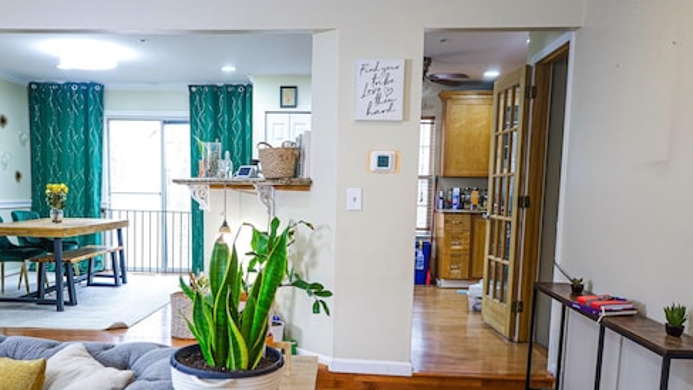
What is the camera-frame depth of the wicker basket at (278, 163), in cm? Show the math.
Opposite edges: (257, 155), (299, 155)
Physical size parallel to the image plane ~ 25.7 cm
Size in pixels = 299 - 257 = 42 px
Focal length ~ 630 px
Distance from the camera = focal length * physical size / size in pixels = 630 * 25.7 / 42 = 385.5 cm
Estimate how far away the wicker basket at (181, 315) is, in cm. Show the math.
Opposite edges: (180, 291), (182, 339)
Physical size parallel to the image plane ~ 35.7 cm
Size in pixels = sqrt((182 - 180)**2 + (339 - 291)**2) = 48 px
Distance from the camera = focal length * physical size / size in pixels = 630 * 35.7 / 48 = 468.6 cm
